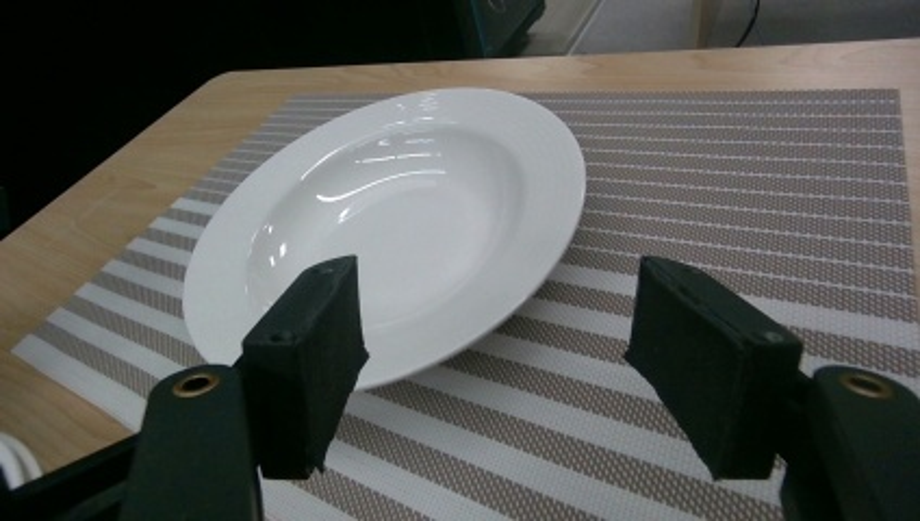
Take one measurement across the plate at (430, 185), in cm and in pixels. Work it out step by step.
Real span ≈ 20.0 cm
Edges: (192, 337), (576, 145)
Span in pixels = √((576 − 192)² + (337 − 145)²) = 429 px
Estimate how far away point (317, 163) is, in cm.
29.8
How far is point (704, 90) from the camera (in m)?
0.290
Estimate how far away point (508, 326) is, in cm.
21.4
